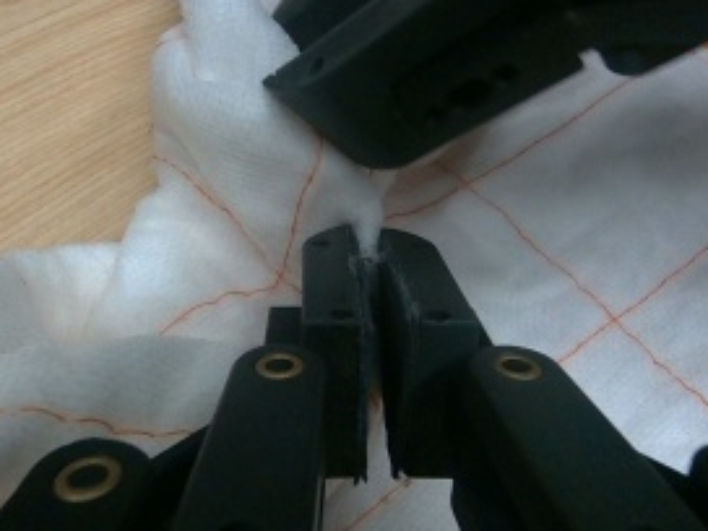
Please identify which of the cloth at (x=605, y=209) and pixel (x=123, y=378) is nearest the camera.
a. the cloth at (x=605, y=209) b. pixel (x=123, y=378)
b
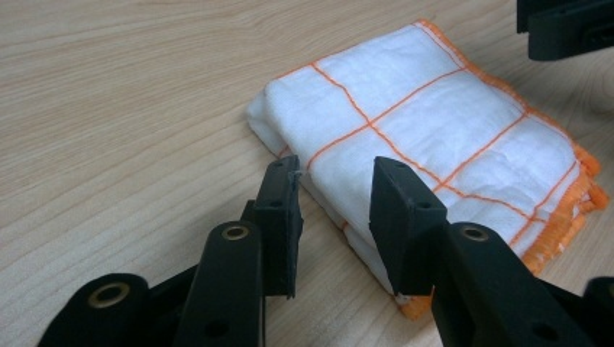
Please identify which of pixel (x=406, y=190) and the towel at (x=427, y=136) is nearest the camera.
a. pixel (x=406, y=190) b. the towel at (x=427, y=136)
a
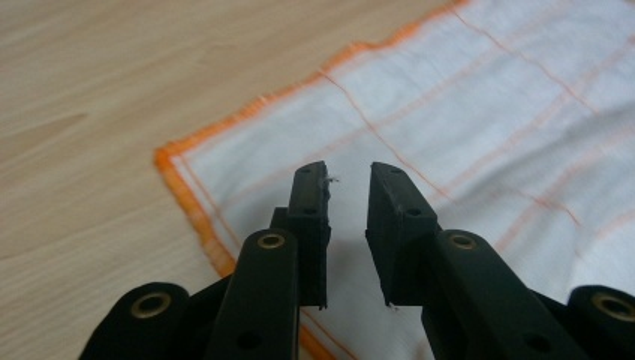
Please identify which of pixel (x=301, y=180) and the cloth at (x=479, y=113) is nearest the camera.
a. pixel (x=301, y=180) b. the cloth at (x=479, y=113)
a
